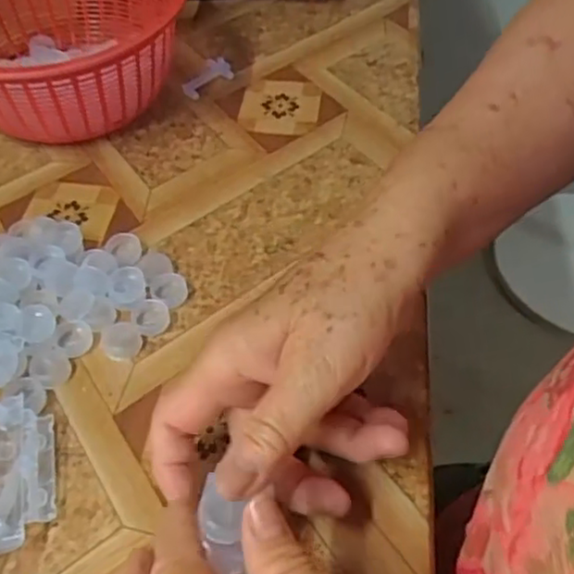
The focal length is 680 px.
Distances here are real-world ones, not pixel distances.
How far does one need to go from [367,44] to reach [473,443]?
85.4cm

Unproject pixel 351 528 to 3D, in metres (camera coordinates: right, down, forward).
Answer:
(0.028, 0.104, 0.296)

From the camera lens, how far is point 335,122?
49.7cm

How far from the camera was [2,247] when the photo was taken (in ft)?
1.302

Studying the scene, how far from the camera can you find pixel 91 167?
1.552ft

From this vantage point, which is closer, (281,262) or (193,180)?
(281,262)

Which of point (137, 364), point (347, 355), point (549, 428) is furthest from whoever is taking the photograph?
point (137, 364)

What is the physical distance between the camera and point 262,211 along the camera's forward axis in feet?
1.436

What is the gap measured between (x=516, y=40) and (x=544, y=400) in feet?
0.542

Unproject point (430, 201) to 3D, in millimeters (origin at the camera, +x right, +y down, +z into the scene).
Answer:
(59, -35, 281)

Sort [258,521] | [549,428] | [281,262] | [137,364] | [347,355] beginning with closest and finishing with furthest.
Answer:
[258,521] < [347,355] < [549,428] < [137,364] < [281,262]

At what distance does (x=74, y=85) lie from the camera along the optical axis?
43.2 cm

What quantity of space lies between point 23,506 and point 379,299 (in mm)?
184

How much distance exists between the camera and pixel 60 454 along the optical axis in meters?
0.325

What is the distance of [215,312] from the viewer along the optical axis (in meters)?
0.382

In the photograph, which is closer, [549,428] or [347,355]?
[347,355]

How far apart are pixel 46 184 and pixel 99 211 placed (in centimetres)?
4.8

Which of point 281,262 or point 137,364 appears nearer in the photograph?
point 137,364

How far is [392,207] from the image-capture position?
279mm

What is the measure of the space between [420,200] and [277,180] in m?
0.189

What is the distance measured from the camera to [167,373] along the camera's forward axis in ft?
1.155

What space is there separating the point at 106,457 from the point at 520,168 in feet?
0.763

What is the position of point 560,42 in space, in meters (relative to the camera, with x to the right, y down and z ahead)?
(0.123, -0.110, 0.311)
